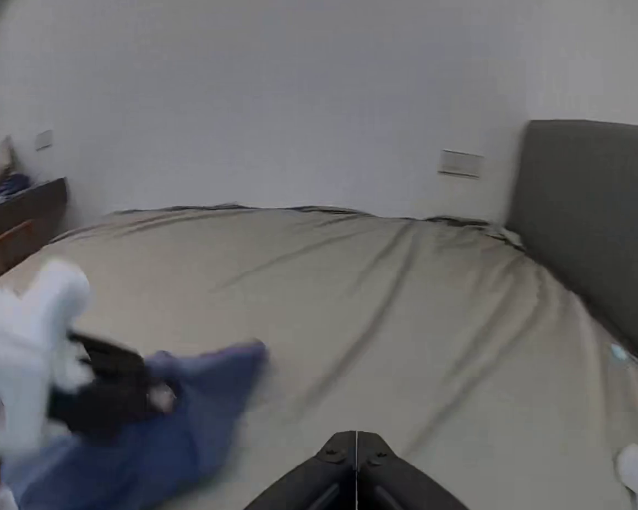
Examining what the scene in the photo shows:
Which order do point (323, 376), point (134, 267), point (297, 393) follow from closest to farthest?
1. point (297, 393)
2. point (323, 376)
3. point (134, 267)

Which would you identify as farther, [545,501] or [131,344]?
[131,344]

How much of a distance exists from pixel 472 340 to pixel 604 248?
492mm

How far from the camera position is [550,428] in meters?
0.31

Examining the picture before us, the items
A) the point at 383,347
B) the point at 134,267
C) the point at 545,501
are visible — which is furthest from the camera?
the point at 134,267

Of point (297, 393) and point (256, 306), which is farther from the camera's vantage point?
point (256, 306)

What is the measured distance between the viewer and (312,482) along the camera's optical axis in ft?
0.23

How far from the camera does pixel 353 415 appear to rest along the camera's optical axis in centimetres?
36.7

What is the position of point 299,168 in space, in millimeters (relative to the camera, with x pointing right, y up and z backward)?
(-86, 362, -1291)

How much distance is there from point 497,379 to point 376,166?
1006 mm

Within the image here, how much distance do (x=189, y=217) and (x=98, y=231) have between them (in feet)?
1.40

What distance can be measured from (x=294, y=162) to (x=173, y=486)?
3.958 ft

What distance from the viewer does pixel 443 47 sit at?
1.02 metres

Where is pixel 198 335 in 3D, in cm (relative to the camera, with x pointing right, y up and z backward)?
(-22.0, -13.8, -53.0)

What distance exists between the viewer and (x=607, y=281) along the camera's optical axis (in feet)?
1.82

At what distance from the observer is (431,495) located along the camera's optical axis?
5.9cm

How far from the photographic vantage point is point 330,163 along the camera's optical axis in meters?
1.27

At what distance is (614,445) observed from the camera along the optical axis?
9.91 inches

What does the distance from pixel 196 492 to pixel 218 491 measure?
2.5cm

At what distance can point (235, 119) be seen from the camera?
1240mm

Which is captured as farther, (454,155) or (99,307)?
(454,155)

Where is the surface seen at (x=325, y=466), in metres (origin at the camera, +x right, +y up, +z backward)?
(0.001, -0.063, -0.079)

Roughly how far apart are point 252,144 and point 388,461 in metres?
1.34
